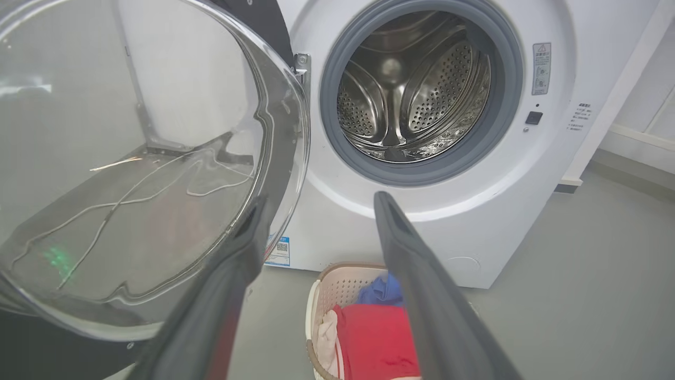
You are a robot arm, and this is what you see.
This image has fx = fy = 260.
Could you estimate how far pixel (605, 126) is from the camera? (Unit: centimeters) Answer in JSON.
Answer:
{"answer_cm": 100.3}
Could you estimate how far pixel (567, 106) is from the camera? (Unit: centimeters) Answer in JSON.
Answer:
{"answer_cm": 41.1}
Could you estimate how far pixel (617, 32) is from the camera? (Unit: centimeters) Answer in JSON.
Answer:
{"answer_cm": 34.9}
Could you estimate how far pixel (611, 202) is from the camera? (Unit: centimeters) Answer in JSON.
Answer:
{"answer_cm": 112.0}
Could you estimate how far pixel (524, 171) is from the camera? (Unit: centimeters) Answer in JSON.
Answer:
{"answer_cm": 48.2}
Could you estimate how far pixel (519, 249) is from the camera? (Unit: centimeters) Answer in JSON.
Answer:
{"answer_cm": 83.4}
